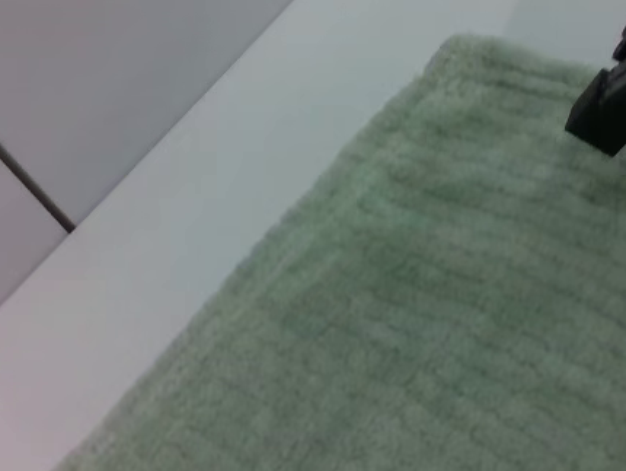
What's the depth of the towel at pixel (502, 355) in this frame?
A. 28cm
B. 13cm
Answer: A. 28cm
Which of the spot at pixel (584, 142) or the spot at pixel (591, 2) is the shorter distance from the camera?
A. the spot at pixel (591, 2)
B. the spot at pixel (584, 142)
Answer: B. the spot at pixel (584, 142)
Between the towel at pixel (502, 355) and the spot at pixel (591, 218), what's the distance?
A. 6cm
B. 10cm
C. 2cm
D. 4cm
Answer: A. 6cm
Is the spot at pixel (376, 70) nearer to the point the photo was taken from than the spot at pixel (239, 445)?
A. Yes
B. No
Answer: B. No
